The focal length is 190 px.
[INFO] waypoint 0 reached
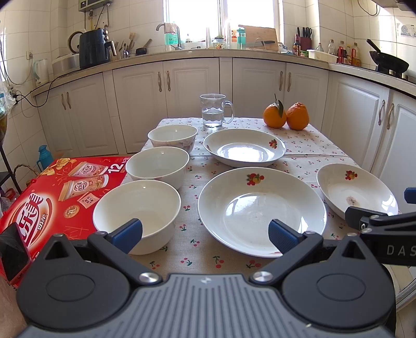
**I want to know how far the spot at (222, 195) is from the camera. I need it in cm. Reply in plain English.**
The distance from the camera to the spot at (222, 195) comes out to 29.2 cm.

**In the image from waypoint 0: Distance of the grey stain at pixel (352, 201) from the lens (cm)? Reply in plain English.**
Measured from the camera, the grey stain at pixel (352, 201) is 27.5 cm away.

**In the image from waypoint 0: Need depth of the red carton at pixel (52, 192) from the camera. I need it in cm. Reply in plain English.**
The red carton at pixel (52, 192) lies at roughly 36.4 cm from the camera.

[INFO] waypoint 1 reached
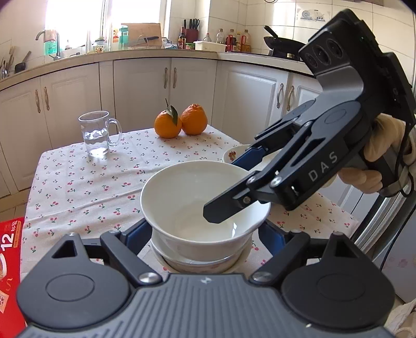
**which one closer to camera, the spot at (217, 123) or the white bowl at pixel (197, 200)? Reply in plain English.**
Of the spot at (217, 123) and the white bowl at pixel (197, 200), the lower depth value goes to the white bowl at pixel (197, 200).

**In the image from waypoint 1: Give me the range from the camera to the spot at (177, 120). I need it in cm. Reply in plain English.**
In camera coordinates, the spot at (177, 120) has a depth of 50.0 cm.

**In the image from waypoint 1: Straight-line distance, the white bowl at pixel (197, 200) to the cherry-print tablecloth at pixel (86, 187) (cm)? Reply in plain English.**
Between the white bowl at pixel (197, 200) and the cherry-print tablecloth at pixel (86, 187), the distance is 25.5 cm.

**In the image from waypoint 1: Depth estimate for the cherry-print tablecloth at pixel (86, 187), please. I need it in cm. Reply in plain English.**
The cherry-print tablecloth at pixel (86, 187) has a depth from the camera of 32.2 cm.

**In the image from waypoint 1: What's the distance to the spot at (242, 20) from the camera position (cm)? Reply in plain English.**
Measured from the camera, the spot at (242, 20) is 137.2 cm away.

